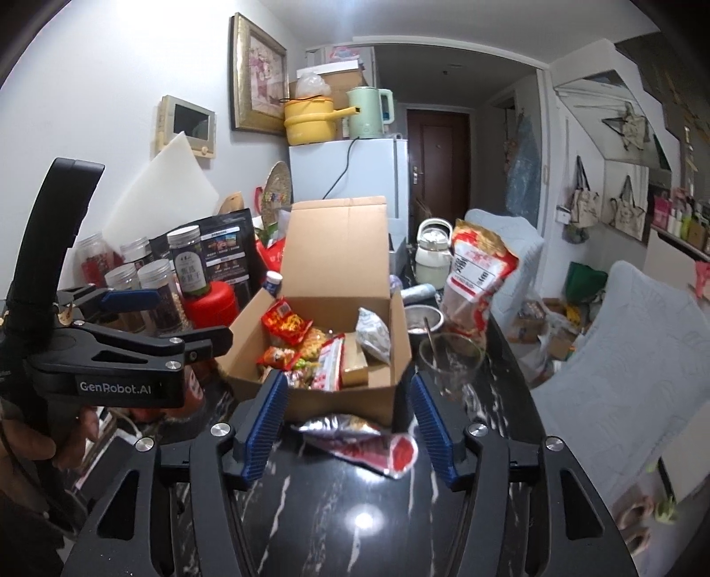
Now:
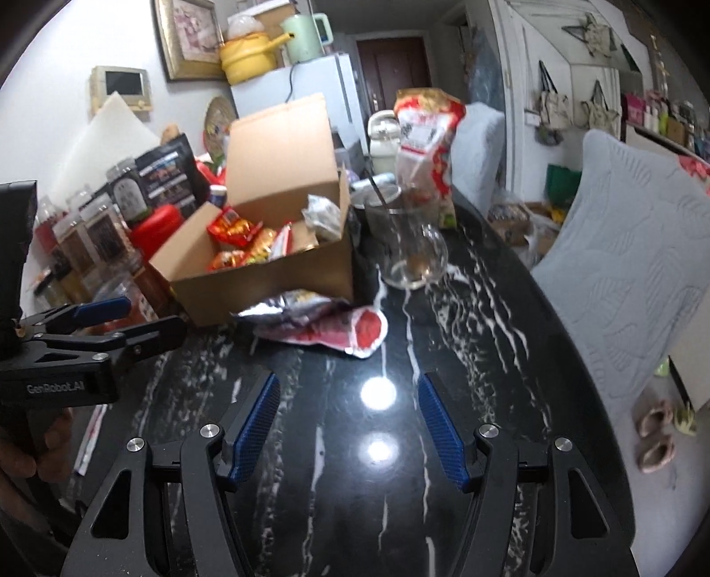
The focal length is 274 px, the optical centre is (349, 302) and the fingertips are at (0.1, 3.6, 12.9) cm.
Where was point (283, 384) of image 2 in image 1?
[328, 490]
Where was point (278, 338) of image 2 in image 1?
[325, 448]
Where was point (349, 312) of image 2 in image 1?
[389, 439]
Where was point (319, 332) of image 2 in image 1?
[363, 451]
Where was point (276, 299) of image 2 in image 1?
[330, 420]
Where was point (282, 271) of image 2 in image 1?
[337, 398]
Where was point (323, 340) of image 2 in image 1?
[366, 459]
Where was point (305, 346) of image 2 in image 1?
[349, 461]
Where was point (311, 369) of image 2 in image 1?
[353, 482]
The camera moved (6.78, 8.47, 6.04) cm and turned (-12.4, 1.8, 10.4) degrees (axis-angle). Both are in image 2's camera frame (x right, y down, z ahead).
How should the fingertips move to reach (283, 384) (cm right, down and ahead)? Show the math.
Same point in image 1: (328, 490)
Lens distortion: too large to triangulate
Estimated depth ≈ 26.2 cm
Right of the camera ≈ -6.6 cm
Down from the camera ≈ 8.2 cm
From the fingertips = (right, down, depth) − fingertips = (-6.6, 8.2, 26.2) − (0.1, 3.6, 12.9) = (-6.7, 4.6, 13.3) cm
If I closed now, would that point be between the fingertips? no
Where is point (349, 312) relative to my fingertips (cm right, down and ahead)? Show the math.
Same point in image 1: (389, 439)
Lens distortion: too large to triangulate
Estimated depth ≈ 30.9 cm
Right of the camera = (x − centre x) × depth ÷ focal length = (349 − 349) × 30.9 ÷ 274 = 0.0 cm
Down from the camera = (y − centre y) × depth ÷ focal length = (312 − 302) × 30.9 ÷ 274 = 1.1 cm
From the fingertips = (right, down, depth) − fingertips = (0.0, 1.1, 30.9) − (0.1, 3.6, 12.9) = (-0.1, -2.5, 18.0) cm
If I closed now, would that point be between the fingertips? no
